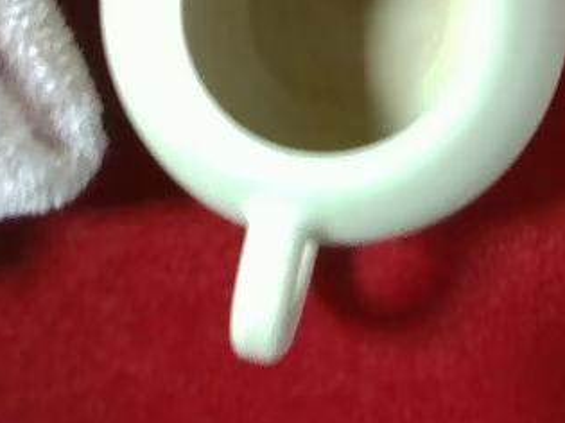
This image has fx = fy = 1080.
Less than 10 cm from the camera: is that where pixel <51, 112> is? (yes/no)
no
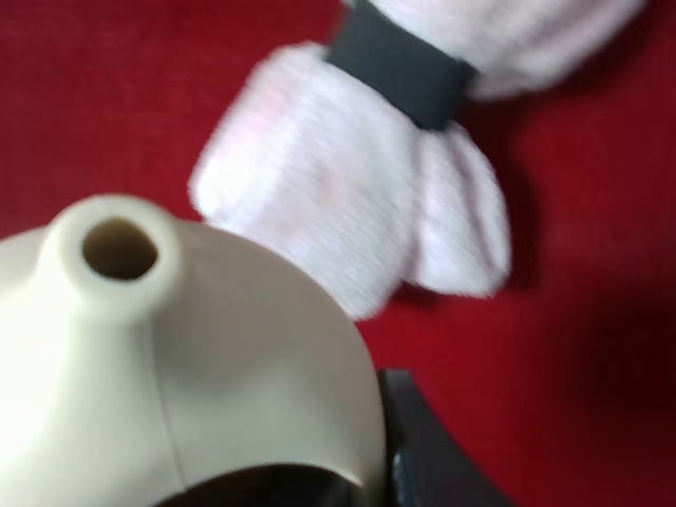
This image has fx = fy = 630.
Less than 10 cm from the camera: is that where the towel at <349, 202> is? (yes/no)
no
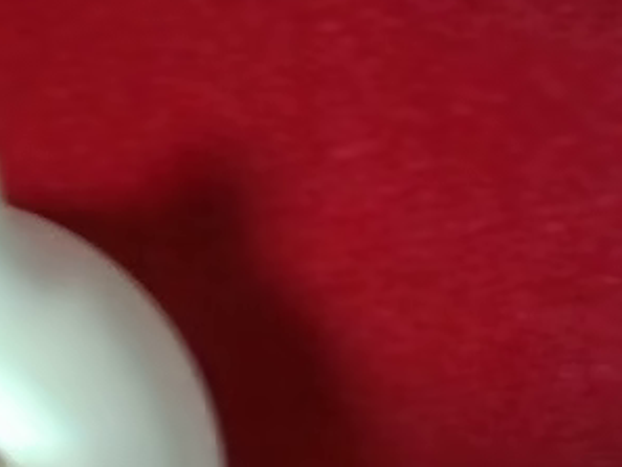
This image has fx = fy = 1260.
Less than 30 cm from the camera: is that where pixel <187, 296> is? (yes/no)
yes
